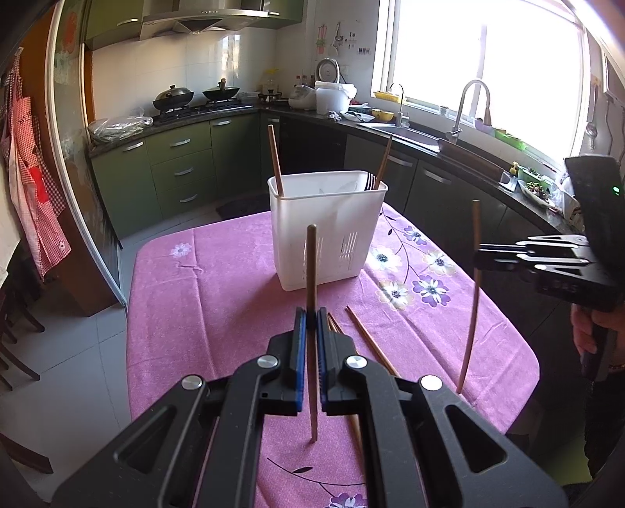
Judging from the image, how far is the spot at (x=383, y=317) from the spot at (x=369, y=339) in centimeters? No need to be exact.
Around 5 cm.
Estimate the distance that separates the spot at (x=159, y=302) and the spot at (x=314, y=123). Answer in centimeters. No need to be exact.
Around 123 cm.
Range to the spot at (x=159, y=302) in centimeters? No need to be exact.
Around 32 cm.
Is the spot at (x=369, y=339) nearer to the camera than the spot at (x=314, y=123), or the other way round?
The spot at (x=369, y=339).
